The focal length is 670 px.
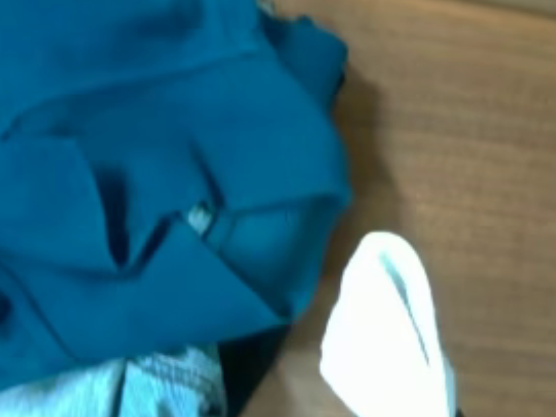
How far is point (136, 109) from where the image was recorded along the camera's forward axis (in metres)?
0.321

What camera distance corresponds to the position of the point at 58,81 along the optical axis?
1.032 feet

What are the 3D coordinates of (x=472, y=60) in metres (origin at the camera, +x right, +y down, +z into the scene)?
(0.126, -0.096, 0.416)

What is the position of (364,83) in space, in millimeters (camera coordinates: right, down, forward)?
(55, -80, 421)

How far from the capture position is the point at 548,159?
0.387 metres

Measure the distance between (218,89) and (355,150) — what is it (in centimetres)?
11.4

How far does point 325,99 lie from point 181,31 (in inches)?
2.97

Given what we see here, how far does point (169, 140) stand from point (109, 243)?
0.178 ft

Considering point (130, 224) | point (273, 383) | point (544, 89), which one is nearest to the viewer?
point (130, 224)

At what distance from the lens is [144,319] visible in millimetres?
300

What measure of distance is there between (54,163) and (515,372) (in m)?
0.251

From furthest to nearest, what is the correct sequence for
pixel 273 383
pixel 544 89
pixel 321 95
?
pixel 544 89 > pixel 273 383 > pixel 321 95

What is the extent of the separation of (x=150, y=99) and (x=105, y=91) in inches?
0.75

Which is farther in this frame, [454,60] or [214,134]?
[454,60]

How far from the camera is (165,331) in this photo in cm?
30.1

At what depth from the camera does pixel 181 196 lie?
0.307 meters

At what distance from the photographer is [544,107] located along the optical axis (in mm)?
398

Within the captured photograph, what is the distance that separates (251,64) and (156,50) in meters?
0.043

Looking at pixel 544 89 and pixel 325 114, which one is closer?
pixel 325 114

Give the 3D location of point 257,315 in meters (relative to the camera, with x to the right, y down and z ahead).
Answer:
(-0.008, 0.048, 0.306)

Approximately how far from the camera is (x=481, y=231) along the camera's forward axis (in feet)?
1.242

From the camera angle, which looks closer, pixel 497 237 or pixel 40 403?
pixel 40 403

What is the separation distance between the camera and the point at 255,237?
31.3cm
